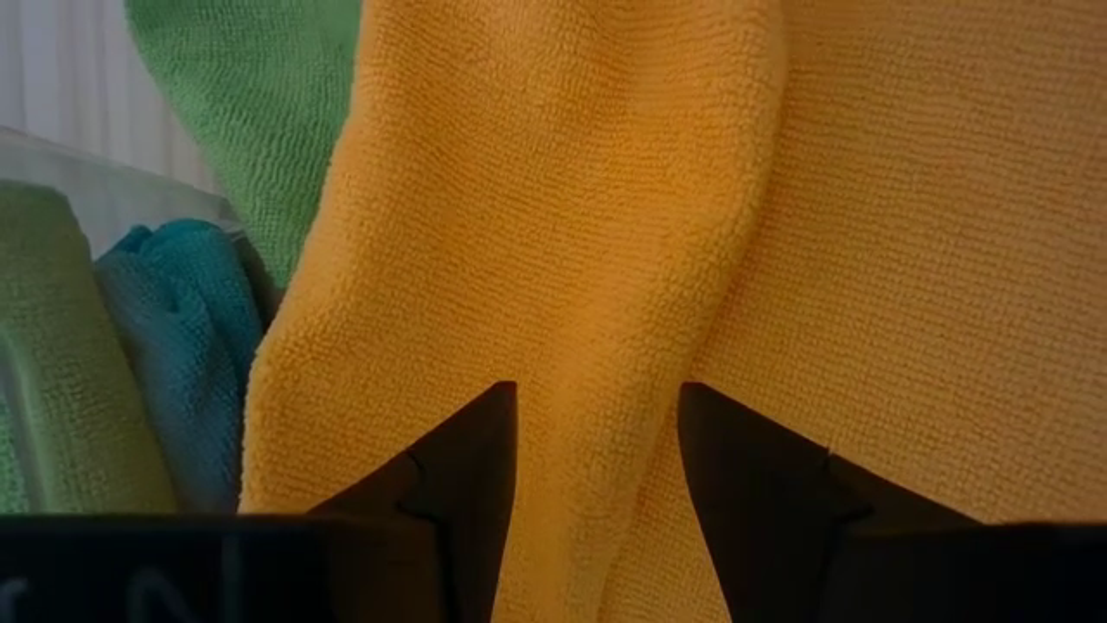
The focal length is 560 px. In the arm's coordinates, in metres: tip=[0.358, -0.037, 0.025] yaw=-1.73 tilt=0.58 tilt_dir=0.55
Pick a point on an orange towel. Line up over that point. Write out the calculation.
Orange towel: pixel (597, 243)
Where the gripper would land: (609, 414)
Gap right in the image ≈ -0.004 m
Gap up in the image ≈ 0.035 m
Image right, in the arm's axes = (cos(yaw), sin(yaw)) = (cos(-1.73), sin(-1.73)) = (-0.159, -0.987)
Image up, in the arm's axes = (-sin(yaw), cos(yaw)) = (0.987, -0.159)
Move = gap right * image right + gap up * image up = -0.004 * (-0.159, -0.987) + 0.035 * (0.987, -0.159) = (0.035, -0.002) m
Target = tip + move = (0.358, -0.037) + (0.035, -0.002) = (0.393, -0.039) m
Length of the move = sqrt(0.035^2 + (-0.002)^2) = 0.035 m
Lined up already (within 0.02 m)? 0.035 >= 0.02, so no
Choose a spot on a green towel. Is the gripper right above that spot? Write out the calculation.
Green towel: pixel (248, 59)
Where the gripper would land: (609, 414)
Gap right in the image ≈ -0.098 m
Gap up in the image ≈ 0.091 m
Image right, in the arm's axes = (cos(yaw), sin(yaw)) = (cos(-1.73), sin(-1.73)) = (-0.159, -0.987)
Image up, in the arm's axes = (-sin(yaw), cos(yaw)) = (0.987, -0.159)
Move = gap right * image right + gap up * image up = -0.098 * (-0.159, -0.987) + 0.091 * (0.987, -0.159) = (0.105, 0.082) m
Target = tip + move = (0.358, -0.037) + (0.105, 0.082) = (0.463, 0.045) m
Length of the move = sqrt(0.105^2 + 0.082^2) = 0.133 m
Lined up (within 0.02 m)? 0.133 >= 0.02, so no
